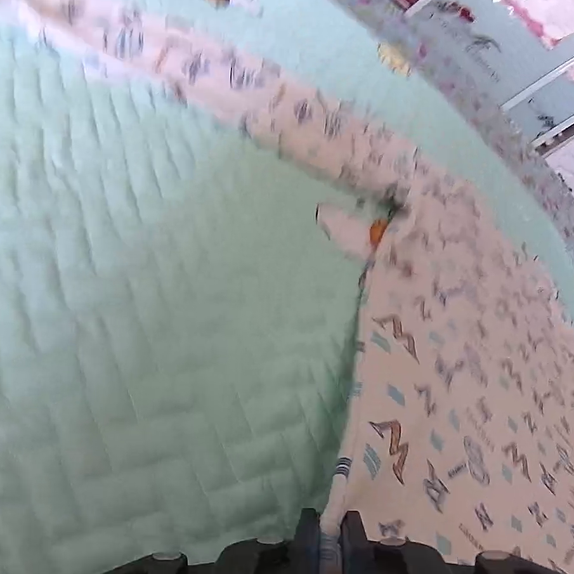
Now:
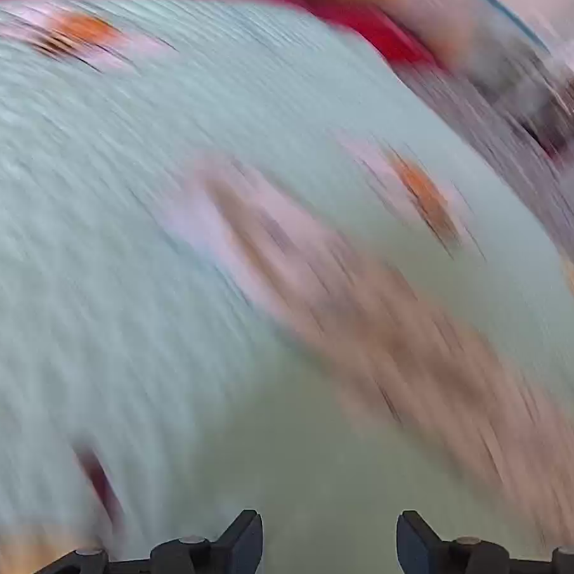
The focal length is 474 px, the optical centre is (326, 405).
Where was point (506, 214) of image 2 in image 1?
[322, 8]
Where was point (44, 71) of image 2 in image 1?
out of view
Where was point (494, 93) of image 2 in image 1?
out of view
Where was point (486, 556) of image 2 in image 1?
on the gripper
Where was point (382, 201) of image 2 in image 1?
out of view
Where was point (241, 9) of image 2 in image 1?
out of view
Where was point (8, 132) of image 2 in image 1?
out of view
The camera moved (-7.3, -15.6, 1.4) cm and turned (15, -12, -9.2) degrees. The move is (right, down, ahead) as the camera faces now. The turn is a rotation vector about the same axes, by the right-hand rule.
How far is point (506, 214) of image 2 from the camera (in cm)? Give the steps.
In image 1: (322, 8)
Lens distortion: too large to triangulate
Depth ~ 68.8 cm
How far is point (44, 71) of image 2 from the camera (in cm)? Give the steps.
In image 1: out of view, so can't triangulate
Depth ~ 22.3 cm
